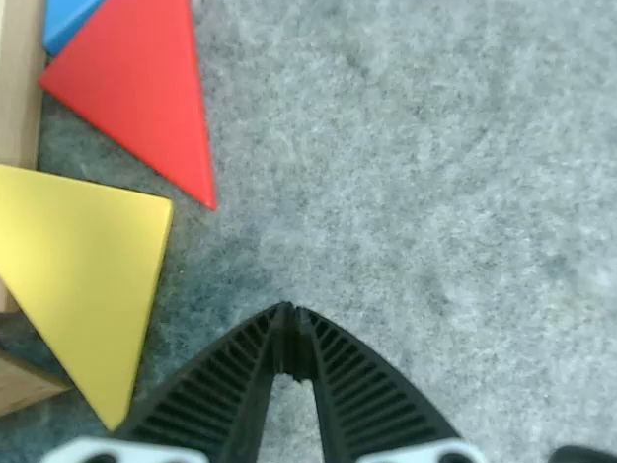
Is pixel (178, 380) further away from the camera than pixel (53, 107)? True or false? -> False
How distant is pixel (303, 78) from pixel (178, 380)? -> About 10.0 cm
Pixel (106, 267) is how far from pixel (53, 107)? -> About 5.8 cm
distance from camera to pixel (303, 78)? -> About 14.5 cm
